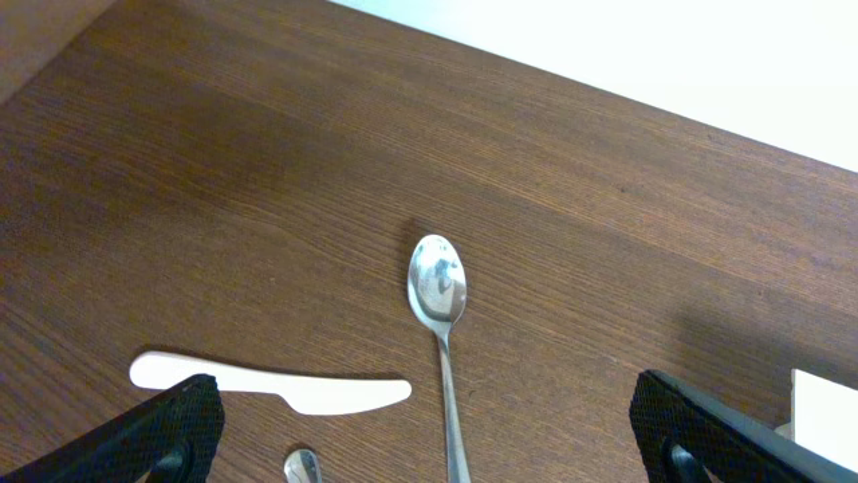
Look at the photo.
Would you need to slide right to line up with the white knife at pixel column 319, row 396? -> No.
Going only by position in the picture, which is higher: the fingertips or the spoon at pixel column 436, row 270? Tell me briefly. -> In the picture, the spoon at pixel column 436, row 270 appears higher than the fingertips.
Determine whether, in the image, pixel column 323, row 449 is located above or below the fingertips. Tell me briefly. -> Pixel column 323, row 449 appears below the fingertips in the image.
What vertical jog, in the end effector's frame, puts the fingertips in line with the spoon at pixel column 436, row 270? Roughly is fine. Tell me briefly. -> Move 7 cm down.
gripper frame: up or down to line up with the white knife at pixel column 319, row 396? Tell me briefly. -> It's down in the gripper's frame.
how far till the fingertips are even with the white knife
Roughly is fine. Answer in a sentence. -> Counting only the direction the gripper points, the white knife is ahead of the jaw tips by 13 cm.
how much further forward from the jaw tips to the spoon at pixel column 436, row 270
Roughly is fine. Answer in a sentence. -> Along the tool axis, the spoon at pixel column 436, row 270 sits beyond the tool tip by 19 cm.
